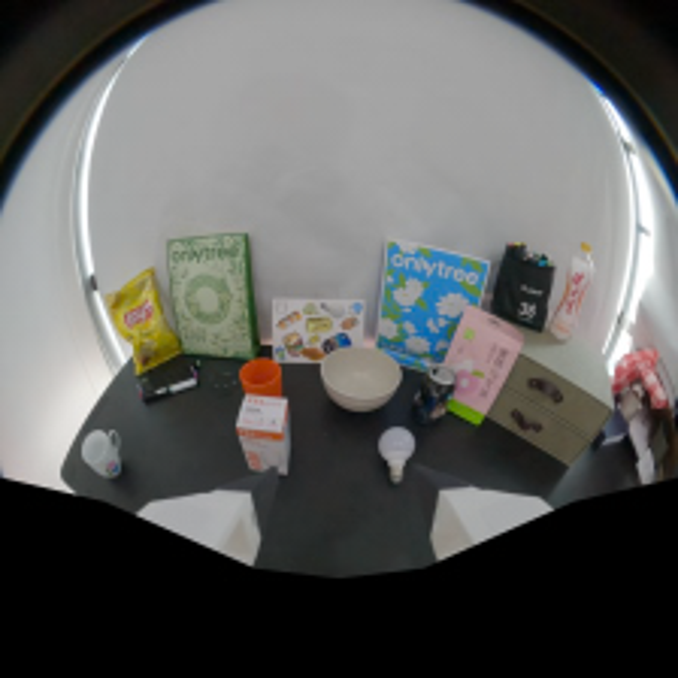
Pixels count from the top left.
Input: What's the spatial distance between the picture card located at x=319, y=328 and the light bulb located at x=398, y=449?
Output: 0.326 metres
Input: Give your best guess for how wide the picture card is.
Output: Somewhere near 0.140 metres.
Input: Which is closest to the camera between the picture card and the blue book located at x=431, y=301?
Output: The blue book is closer.
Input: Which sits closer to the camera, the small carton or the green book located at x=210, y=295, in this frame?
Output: Going with the small carton.
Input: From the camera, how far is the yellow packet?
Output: The depth is 0.502 metres.
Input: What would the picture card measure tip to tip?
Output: I make the picture card about 0.201 metres.
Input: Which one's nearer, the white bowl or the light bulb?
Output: the light bulb
